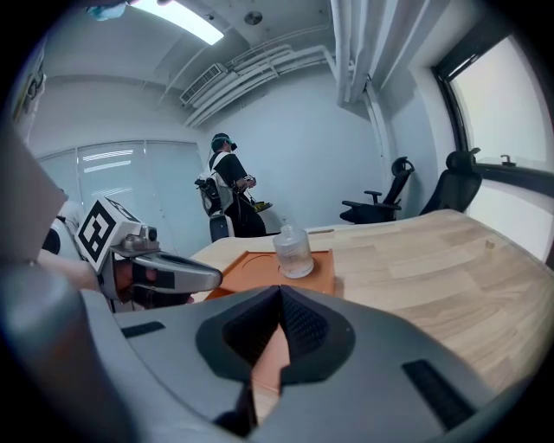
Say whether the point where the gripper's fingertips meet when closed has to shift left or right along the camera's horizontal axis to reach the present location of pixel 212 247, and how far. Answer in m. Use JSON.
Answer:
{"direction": "left", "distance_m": 0.398}

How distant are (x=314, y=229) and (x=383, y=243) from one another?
318 mm

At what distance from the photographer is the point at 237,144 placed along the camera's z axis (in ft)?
7.130

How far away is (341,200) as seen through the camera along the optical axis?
1897 mm

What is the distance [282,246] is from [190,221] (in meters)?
2.433

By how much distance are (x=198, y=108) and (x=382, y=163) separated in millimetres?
2948

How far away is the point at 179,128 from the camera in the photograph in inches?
71.67

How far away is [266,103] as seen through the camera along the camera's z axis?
69.90 inches

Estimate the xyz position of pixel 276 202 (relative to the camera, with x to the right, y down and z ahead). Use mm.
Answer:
(-39, -327, 2298)

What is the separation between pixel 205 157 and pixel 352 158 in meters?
2.744

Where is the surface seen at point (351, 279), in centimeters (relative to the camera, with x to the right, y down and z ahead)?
(17.1, 13.7, 26.8)

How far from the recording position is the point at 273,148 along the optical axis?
2.001 metres

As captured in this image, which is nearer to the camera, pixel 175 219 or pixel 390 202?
pixel 390 202

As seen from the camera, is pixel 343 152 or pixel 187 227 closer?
pixel 343 152

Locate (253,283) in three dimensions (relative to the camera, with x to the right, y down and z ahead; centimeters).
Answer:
(-5.2, 12.7, 24.7)

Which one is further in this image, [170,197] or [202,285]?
[170,197]

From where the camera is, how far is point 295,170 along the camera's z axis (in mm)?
2007

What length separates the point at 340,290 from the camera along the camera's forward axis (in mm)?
249

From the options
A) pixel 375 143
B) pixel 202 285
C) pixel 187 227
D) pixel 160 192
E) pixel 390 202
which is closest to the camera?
pixel 202 285

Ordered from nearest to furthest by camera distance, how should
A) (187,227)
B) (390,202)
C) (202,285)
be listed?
(202,285), (390,202), (187,227)

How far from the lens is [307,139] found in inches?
70.16

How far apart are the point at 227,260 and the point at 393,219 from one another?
134.0cm

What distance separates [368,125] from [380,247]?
6.683 feet

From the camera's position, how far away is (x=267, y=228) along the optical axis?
2.560m

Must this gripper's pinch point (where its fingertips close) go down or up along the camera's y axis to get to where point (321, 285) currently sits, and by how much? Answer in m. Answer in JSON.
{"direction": "down", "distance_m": 0.055}

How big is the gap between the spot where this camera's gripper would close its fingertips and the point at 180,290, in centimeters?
10.2

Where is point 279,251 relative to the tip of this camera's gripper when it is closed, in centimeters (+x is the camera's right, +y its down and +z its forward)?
(0.8, 0.3, 12.5)
